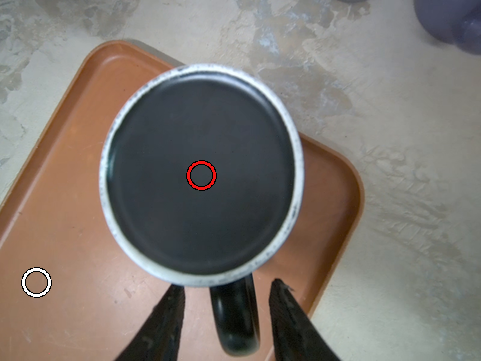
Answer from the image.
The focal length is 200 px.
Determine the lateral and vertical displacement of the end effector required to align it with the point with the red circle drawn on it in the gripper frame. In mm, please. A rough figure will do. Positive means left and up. [+9, +53]
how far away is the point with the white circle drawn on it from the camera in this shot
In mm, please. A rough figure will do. 185
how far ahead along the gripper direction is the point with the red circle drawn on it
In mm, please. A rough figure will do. 9
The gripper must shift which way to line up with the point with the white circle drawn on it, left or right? left
